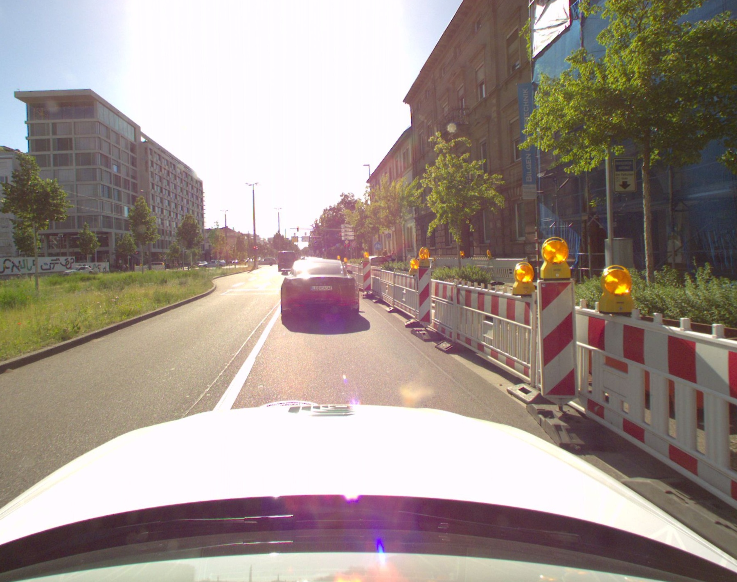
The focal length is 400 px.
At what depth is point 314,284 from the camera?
9041mm

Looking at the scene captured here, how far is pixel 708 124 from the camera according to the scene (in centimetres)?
674

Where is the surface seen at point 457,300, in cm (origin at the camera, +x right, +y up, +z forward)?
(135, -12, 656)

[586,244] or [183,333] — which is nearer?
[183,333]

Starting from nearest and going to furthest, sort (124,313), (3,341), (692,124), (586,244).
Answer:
(3,341), (692,124), (124,313), (586,244)

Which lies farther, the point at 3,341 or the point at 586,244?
the point at 586,244

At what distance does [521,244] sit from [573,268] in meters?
5.93

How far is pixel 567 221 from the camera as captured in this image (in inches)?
518

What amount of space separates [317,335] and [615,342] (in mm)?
5078

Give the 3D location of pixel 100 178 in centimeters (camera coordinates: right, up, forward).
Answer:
(-5323, 2194, 7069)

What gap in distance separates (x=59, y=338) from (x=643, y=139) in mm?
10926

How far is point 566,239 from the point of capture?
51.9ft

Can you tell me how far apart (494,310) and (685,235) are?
8952 millimetres

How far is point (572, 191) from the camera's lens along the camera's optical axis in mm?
15195

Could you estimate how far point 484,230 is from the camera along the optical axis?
2242 centimetres

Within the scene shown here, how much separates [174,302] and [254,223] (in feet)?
153

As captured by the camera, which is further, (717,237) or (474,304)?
(717,237)

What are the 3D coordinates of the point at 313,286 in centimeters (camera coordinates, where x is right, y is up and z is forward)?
(-131, 12, 905)

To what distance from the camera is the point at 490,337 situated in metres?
5.60

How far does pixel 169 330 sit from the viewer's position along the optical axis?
25.8 ft

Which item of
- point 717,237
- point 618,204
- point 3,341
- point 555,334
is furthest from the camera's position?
point 618,204

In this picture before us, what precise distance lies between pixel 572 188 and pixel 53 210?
762 inches

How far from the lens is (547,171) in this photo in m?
13.9
